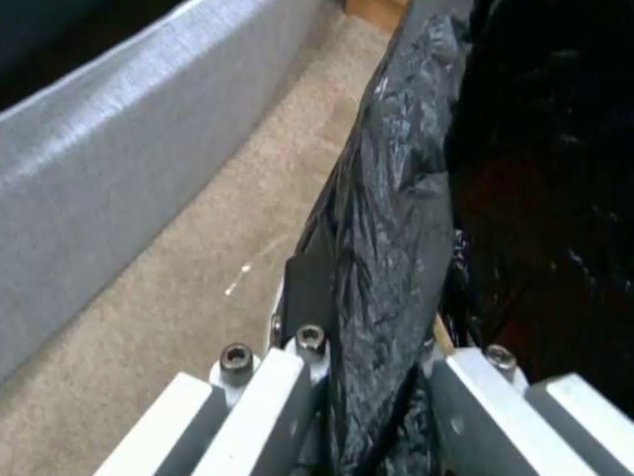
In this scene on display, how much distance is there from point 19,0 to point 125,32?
0.283 ft

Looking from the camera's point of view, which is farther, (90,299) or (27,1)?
(90,299)

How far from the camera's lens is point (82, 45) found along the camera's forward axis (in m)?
0.299

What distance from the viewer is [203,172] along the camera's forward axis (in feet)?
1.597

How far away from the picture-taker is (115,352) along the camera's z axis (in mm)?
391

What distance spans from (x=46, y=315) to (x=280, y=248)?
26.1 centimetres

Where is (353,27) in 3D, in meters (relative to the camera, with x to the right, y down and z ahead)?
(0.071, -0.310, 0.736)

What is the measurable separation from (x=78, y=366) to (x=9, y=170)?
0.180m

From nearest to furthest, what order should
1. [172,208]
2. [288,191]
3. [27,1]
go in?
[27,1]
[172,208]
[288,191]

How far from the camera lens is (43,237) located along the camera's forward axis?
1.022 ft

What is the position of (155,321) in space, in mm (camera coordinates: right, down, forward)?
(-183, 71, 414)

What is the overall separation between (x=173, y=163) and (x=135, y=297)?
0.411 feet

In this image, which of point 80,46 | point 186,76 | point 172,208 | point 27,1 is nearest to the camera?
point 27,1

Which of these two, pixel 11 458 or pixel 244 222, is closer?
pixel 11 458

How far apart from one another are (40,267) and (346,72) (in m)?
0.520

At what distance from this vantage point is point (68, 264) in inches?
13.90

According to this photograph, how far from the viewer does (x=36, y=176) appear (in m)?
0.281

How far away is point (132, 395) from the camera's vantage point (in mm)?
375

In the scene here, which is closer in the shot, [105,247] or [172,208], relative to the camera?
[105,247]

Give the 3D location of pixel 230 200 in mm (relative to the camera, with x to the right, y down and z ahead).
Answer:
(-119, -38, 507)

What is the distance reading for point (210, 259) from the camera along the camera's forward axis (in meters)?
0.462

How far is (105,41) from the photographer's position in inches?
12.34

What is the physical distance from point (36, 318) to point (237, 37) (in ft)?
0.982
